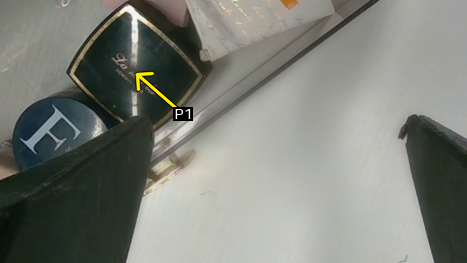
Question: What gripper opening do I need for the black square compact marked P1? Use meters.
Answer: 0.065

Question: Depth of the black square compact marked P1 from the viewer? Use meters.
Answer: 0.255

